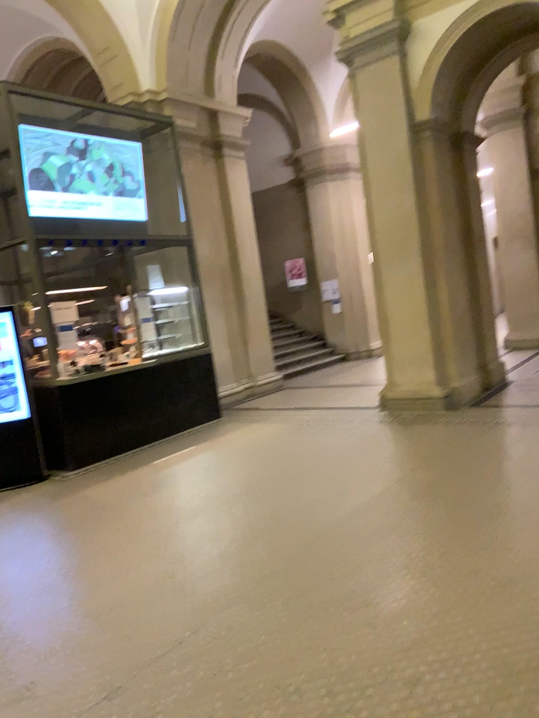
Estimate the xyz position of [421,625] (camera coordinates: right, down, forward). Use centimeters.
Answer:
(65, 117, 254)

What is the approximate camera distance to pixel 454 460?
4723mm

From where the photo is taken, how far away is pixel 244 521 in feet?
13.2

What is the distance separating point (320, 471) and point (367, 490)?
0.66 meters

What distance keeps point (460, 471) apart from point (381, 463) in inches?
27.9

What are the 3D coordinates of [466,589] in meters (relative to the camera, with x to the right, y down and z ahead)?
(0.93, 1.11, 2.79)

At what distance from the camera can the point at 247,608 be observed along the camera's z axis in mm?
2896

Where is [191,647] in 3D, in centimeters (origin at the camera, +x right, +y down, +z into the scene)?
(-34, 130, 261)

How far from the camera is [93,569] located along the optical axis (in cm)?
361

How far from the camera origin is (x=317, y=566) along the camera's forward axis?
3238 millimetres

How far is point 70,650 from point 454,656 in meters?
1.69

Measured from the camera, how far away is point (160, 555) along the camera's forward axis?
3.67m

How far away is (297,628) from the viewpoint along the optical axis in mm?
2652

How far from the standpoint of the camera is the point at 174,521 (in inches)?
166

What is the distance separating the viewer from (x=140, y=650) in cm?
264
